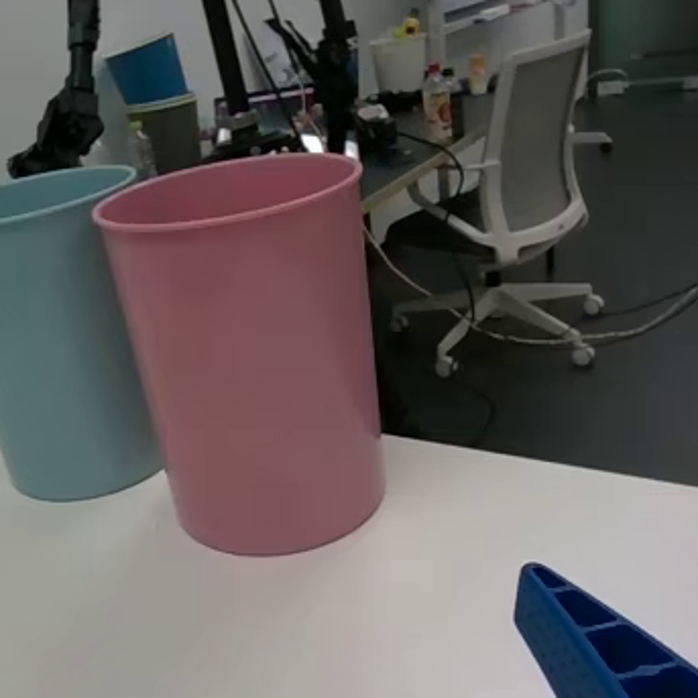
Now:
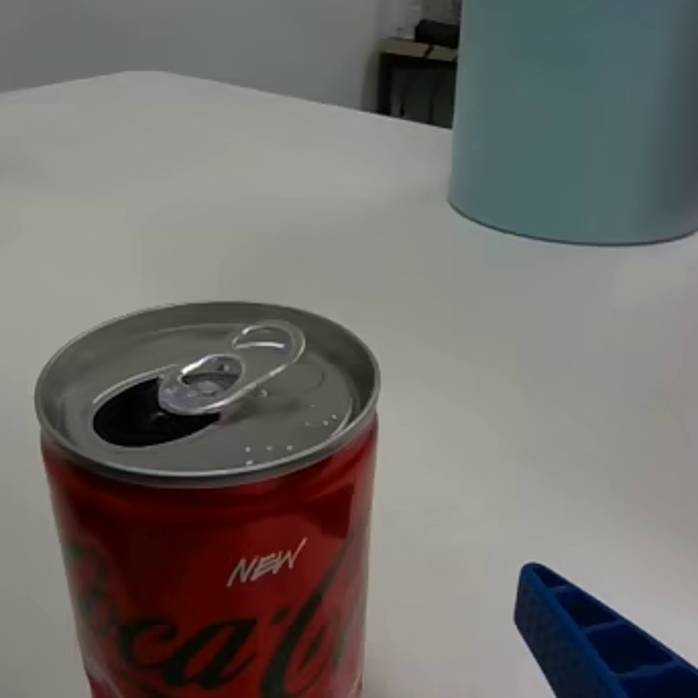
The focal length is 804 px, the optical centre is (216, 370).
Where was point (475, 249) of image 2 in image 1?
[7, 523]
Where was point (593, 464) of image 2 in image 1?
out of view
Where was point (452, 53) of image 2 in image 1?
hidden
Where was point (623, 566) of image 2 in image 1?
out of view
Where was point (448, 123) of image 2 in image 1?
hidden
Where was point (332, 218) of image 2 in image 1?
out of view
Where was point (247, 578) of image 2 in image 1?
out of view
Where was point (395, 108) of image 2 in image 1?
hidden
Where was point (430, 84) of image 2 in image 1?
hidden
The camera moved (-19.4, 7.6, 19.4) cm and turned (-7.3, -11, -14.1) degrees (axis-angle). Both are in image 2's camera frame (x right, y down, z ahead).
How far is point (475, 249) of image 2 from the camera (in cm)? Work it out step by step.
Match in image 1: (7, 523)
Lens distortion: small
Corrected for the turn = (7, 523) rotated by (7.3, 11, 14.1) degrees = (149, 382)
Disparity in x = 149 - 475 = -326 px
Pixels from centre = 149 - 216 = -67 px
Depth = (focal length * move right - pixels from centre * move ahead) / disparity = (804 * (-19.4) - (-67) * 19.4) / (-326) = (-15597.6 - (-1299.8)) / (-326) = -14297.8 / (-326) = 43.9 cm
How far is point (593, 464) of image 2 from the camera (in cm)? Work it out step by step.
Match in image 1: out of view, so can't triangulate
Depth ≈ 26.5 cm
